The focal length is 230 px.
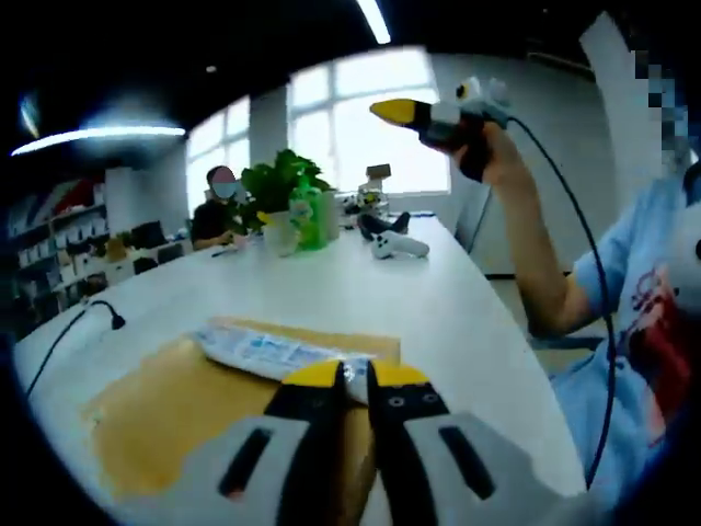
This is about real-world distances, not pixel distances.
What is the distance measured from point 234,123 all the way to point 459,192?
3.14m

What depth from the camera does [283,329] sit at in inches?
7.47

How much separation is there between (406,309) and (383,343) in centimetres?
11.7

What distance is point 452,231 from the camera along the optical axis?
2150mm

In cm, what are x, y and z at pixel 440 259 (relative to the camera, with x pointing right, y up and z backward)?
(17.4, 0.3, -45.3)

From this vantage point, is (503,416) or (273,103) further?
(273,103)

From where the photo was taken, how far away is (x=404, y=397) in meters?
0.08

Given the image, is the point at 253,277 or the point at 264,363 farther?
the point at 253,277

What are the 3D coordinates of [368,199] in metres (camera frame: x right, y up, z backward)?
(0.057, 0.293, -1.077)

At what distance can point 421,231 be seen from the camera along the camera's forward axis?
804 mm

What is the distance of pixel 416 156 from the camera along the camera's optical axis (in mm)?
2068

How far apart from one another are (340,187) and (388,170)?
1.14 m

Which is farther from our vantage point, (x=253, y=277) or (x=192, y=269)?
(x=192, y=269)

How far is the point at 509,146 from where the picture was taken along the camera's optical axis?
20.6 centimetres

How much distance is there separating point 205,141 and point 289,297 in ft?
13.05

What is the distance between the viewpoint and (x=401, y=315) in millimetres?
257

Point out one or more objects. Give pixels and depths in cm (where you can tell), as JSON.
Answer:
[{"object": "tan wooden small board", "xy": [164, 422]}, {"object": "white counter", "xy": [438, 307], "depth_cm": 26.2}]

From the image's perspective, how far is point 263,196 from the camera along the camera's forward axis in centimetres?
77.4
